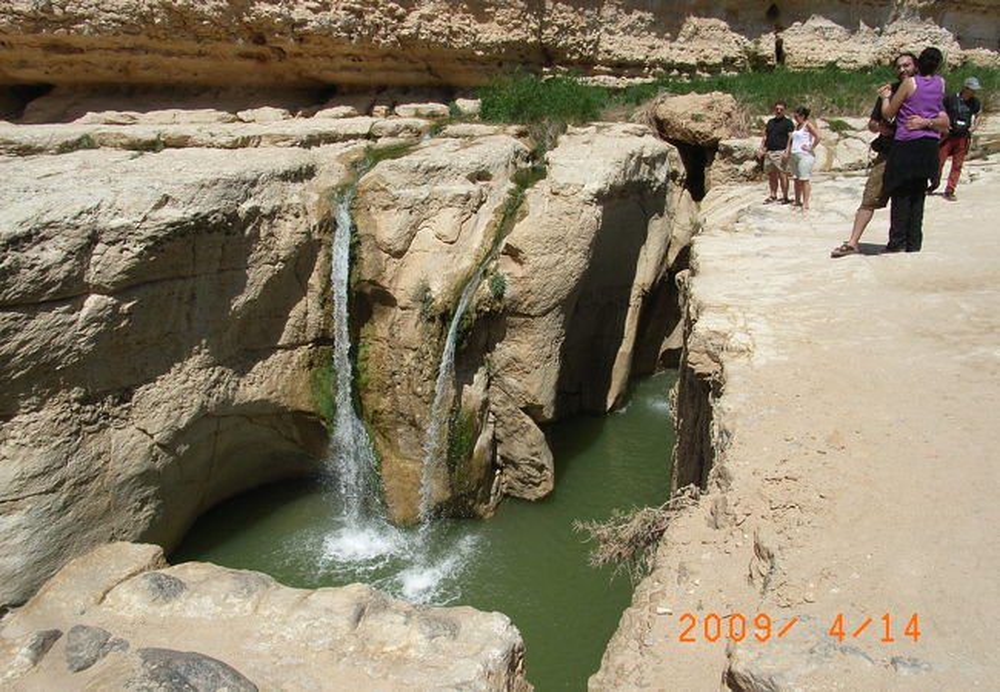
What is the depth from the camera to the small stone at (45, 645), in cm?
406.2
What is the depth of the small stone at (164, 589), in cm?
441.4
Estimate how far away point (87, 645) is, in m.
3.969
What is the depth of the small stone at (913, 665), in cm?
239.6
